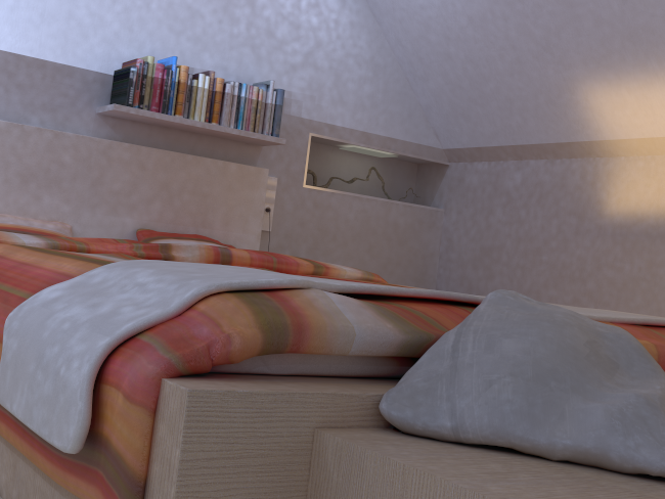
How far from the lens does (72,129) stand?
4.16 metres

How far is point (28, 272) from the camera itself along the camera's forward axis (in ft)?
6.82

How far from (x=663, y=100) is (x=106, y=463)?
344cm

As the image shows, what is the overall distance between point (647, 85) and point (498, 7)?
32.0 inches

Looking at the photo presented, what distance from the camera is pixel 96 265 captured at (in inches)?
76.8

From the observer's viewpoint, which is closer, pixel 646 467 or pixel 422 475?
pixel 422 475

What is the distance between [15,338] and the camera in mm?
1656

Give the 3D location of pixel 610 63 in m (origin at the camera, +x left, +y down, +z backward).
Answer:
(-1.27, -0.85, -4.15)

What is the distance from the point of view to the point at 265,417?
1289 millimetres

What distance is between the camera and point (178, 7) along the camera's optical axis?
4428 mm

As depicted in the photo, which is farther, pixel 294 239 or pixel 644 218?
pixel 294 239

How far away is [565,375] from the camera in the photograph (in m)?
1.39

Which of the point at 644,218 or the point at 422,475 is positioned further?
the point at 644,218

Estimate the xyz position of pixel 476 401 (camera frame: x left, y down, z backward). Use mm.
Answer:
(-211, 223, -1346)

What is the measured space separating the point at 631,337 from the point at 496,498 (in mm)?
661

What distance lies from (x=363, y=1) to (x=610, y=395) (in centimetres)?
404

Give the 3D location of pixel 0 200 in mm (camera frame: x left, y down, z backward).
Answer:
(1437, -211, -3898)

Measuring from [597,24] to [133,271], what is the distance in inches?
119

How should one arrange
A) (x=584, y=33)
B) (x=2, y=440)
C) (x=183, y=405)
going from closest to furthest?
(x=183, y=405) < (x=2, y=440) < (x=584, y=33)

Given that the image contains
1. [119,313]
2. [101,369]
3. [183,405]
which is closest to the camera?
[183,405]

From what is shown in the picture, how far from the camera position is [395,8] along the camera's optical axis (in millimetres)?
4940

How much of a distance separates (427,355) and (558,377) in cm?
21

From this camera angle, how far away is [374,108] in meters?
5.15
